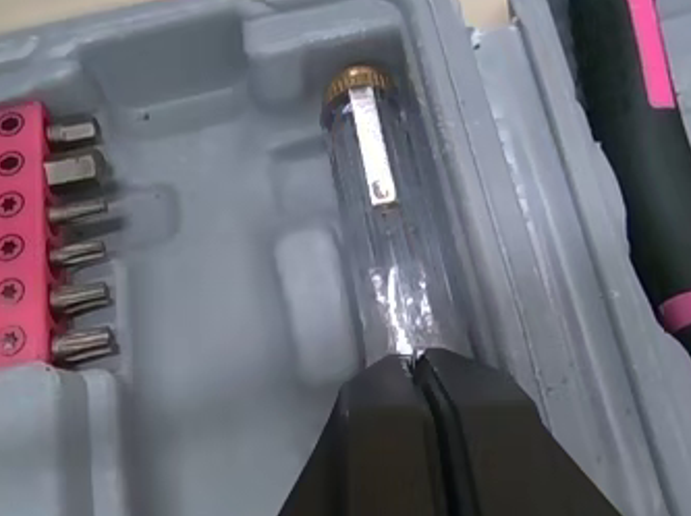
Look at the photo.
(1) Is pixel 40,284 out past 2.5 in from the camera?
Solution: Yes.
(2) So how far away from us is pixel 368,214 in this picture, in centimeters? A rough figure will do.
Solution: 12 cm.
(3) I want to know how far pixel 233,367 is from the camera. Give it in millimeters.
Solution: 117 mm.
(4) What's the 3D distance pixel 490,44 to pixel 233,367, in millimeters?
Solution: 62 mm.
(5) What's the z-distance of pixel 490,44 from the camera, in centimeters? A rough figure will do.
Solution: 13 cm.
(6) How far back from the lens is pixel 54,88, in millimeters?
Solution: 133 mm.
